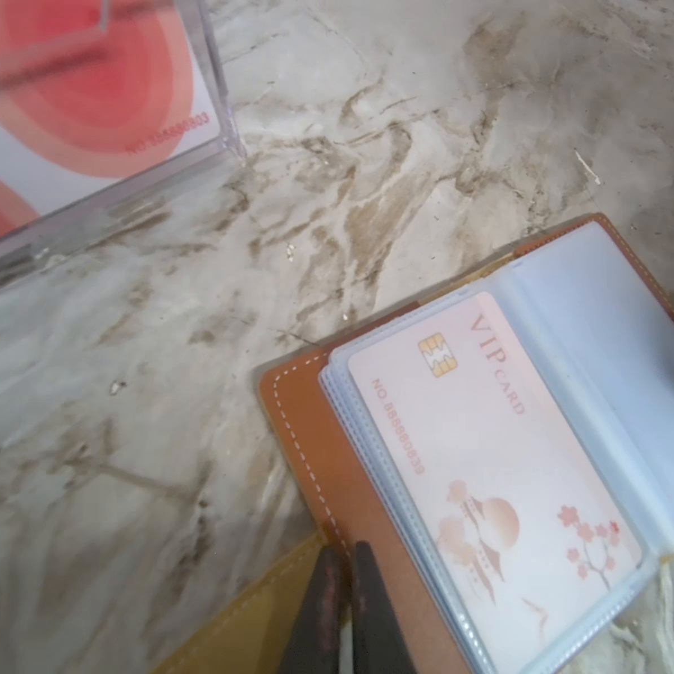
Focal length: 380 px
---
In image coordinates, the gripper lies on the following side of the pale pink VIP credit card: left.
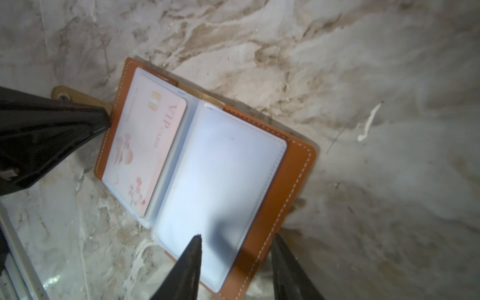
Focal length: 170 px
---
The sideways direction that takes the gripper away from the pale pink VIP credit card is right.
